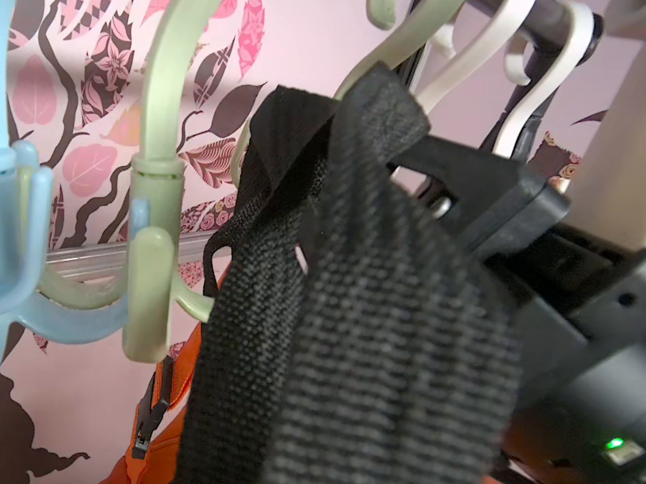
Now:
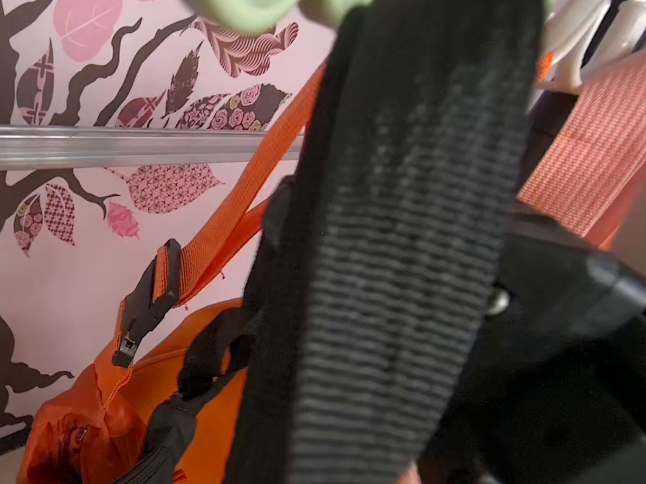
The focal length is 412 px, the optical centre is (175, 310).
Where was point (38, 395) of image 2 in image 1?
[57, 478]
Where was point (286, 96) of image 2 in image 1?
hidden
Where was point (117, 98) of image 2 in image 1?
[116, 218]
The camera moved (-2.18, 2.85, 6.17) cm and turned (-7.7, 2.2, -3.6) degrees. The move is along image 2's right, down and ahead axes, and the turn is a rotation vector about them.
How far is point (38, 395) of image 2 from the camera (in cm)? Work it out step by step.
Match in image 1: (57, 478)
Lens distortion: small, but non-square pixels can throw off triangulation
Estimated depth ≈ 64.8 cm
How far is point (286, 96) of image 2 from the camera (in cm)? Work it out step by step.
Match in image 1: hidden, so can't triangulate
Estimated depth ≈ 56.7 cm
